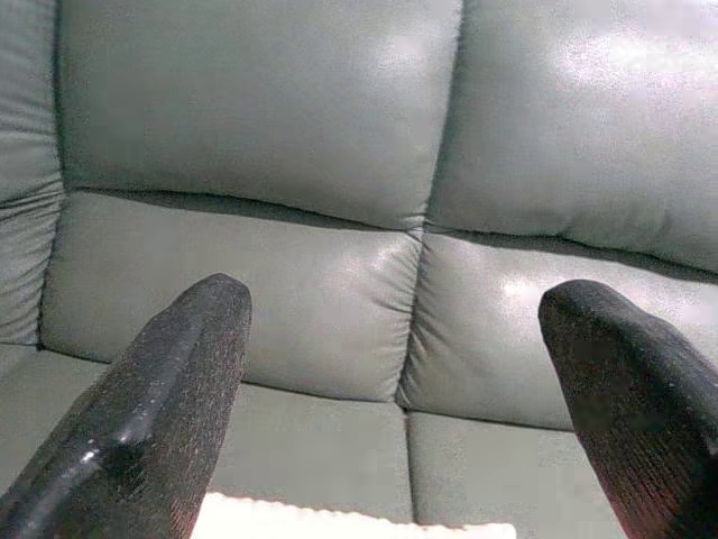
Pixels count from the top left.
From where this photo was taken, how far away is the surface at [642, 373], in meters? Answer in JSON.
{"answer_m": 0.067}
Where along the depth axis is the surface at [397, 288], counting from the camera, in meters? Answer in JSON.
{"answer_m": 0.644}
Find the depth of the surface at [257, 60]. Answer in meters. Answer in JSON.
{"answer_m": 0.538}
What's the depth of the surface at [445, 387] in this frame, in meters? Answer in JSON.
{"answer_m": 0.634}
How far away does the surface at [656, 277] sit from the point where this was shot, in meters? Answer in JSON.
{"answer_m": 0.637}
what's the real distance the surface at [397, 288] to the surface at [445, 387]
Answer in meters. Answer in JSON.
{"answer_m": 0.154}
